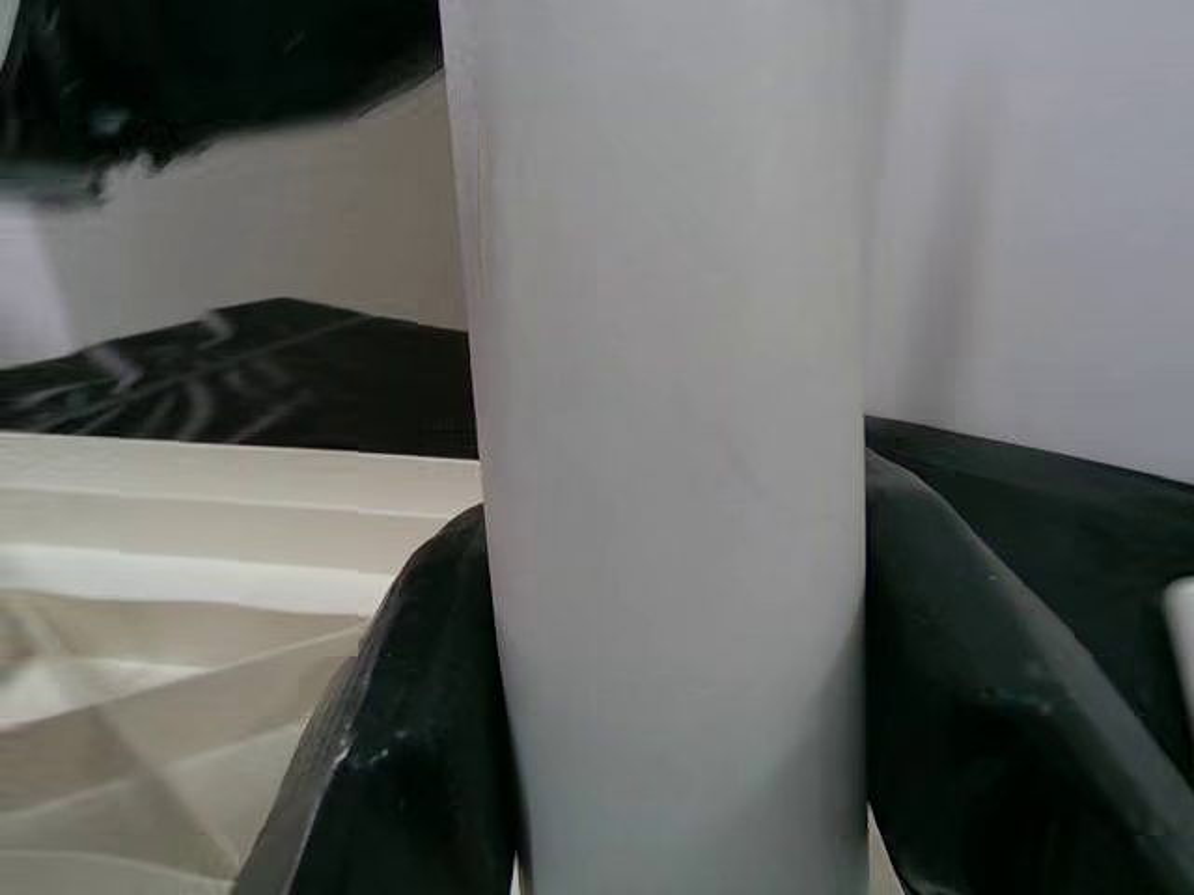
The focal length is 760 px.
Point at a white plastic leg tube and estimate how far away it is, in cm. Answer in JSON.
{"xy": [665, 153], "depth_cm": 5.7}
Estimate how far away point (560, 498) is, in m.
0.061
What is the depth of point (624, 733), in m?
0.063
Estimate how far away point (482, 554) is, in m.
0.072
